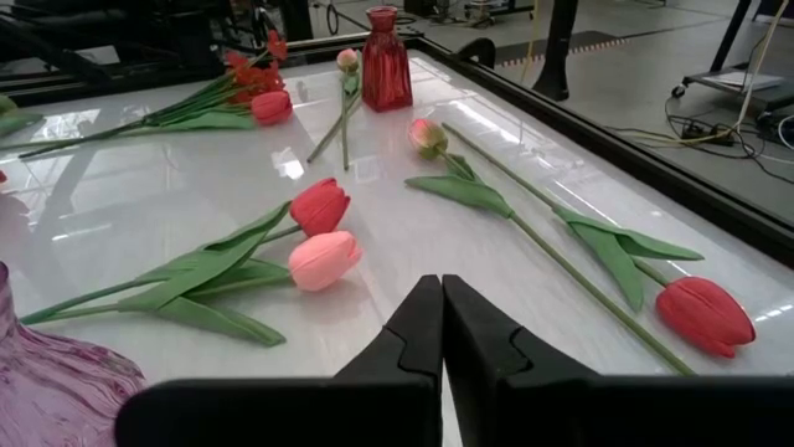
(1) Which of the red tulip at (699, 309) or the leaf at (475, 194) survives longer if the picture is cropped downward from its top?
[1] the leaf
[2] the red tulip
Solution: 2
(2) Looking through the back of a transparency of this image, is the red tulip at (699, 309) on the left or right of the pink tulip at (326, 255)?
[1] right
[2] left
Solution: 2
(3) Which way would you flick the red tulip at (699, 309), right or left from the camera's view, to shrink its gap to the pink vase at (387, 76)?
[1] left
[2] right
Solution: 1
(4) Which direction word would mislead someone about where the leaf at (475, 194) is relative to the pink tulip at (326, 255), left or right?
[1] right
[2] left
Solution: 2
